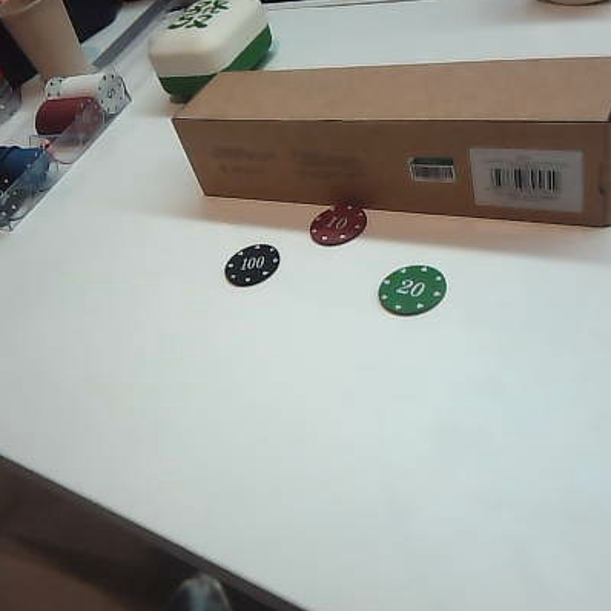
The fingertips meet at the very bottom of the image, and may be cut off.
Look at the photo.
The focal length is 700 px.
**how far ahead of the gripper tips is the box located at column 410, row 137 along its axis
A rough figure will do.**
Approx. 34 cm.

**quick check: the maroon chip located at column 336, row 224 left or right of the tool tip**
Right.

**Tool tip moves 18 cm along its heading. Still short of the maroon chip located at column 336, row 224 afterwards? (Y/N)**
Y.

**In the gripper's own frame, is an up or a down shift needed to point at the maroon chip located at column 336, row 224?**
Down.

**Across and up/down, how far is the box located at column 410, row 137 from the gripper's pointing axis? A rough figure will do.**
Right 9 cm, down 4 cm.

